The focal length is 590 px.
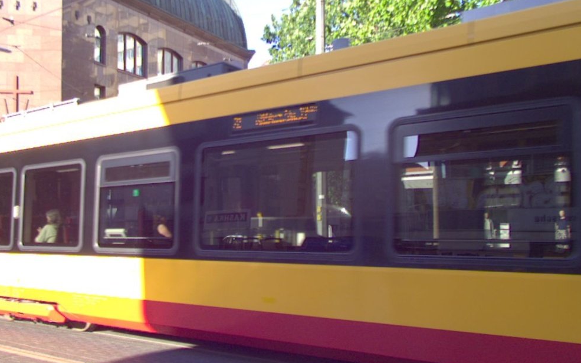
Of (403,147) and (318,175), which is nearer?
(403,147)

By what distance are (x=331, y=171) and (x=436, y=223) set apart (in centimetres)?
266

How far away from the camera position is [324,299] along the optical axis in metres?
5.79

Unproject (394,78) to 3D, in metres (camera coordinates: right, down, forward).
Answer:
(0.92, -0.90, 5.61)

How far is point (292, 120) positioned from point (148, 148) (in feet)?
7.01

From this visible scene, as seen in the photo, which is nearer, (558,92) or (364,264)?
(558,92)

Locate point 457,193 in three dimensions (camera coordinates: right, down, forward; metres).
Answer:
(1.39, 0.11, 5.26)

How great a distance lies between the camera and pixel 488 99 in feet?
17.1

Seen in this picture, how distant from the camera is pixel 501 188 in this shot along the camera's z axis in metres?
5.08

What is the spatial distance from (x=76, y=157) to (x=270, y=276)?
11.7ft

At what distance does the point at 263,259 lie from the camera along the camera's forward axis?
6.15 m

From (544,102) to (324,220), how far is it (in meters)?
3.70

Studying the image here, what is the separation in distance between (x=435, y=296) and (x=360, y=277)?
27.1 inches

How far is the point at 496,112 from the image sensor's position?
515 centimetres

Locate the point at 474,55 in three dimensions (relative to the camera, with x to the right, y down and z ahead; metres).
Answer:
(1.51, -1.02, 5.29)

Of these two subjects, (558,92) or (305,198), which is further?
(305,198)

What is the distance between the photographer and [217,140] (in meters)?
6.66

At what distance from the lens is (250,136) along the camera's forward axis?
6441mm

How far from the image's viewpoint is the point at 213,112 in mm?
6740

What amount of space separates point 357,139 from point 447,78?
1.48 metres

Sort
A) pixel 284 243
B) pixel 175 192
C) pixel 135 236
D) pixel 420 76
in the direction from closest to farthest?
1. pixel 420 76
2. pixel 284 243
3. pixel 135 236
4. pixel 175 192

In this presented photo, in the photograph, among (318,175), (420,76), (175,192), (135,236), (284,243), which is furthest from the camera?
(318,175)

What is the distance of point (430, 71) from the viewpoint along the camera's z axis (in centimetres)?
552
